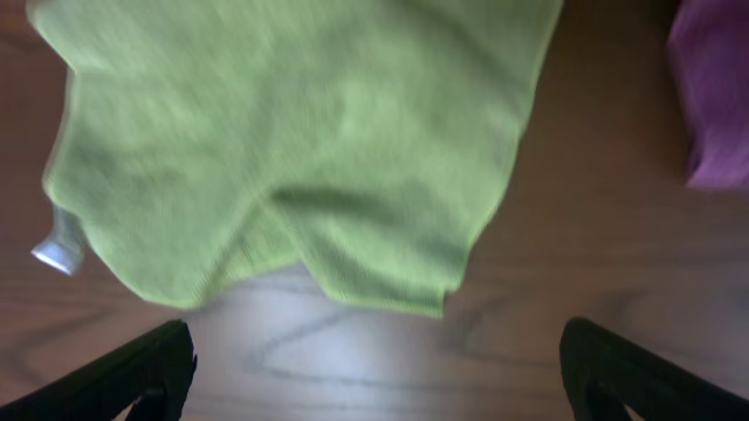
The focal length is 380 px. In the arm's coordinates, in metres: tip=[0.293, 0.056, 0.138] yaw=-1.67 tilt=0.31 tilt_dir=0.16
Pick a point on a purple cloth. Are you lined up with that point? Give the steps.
Purple cloth: pixel (708, 42)
Going straight down, the gripper lands at: (391, 233)
Gap right in the picture ≈ 0.166 m
Gap up in the picture ≈ 0.108 m
Picture right, in the arm's axes = (cos(yaw), sin(yaw)) = (cos(-1.67), sin(-1.67)) = (-0.099, -0.995)
Picture up, in the arm's axes = (-sin(yaw), cos(yaw)) = (0.995, -0.099)
Move = gap right · picture right + gap up · picture up = 0.166 · (-0.099, -0.995) + 0.108 · (0.995, -0.099) = (0.091, -0.176) m
Goal = tip + move = (0.293, 0.056) + (0.091, -0.176) = (0.384, -0.120) m
Distance to move = √(0.091² + (-0.176)²) = 0.198 m
Lined up (within 0.02 m)? 0.198 ≥ 0.02, so no
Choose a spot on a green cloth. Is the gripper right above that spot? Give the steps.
Green cloth: pixel (293, 132)
Going straight down, the gripper lands at: (391, 233)
Gap right in the picture ≈ -0.062 m
Gap up in the picture ≈ 0.063 m
Picture right, in the arm's axes = (cos(yaw), sin(yaw)) = (cos(-1.67), sin(-1.67)) = (-0.099, -0.995)
Picture up, in the arm's axes = (-sin(yaw), cos(yaw)) = (0.995, -0.099)
Move = gap right · picture right + gap up · picture up = -0.062 · (-0.099, -0.995) + 0.063 · (0.995, -0.099) = (0.069, 0.055) m
Goal = tip + move = (0.293, 0.056) + (0.069, 0.055) = (0.362, 0.111) m
Distance to move = √(0.069² + 0.055²) = 0.088 m
Lined up (within 0.02 m)? 0.088 ≥ 0.02, so no
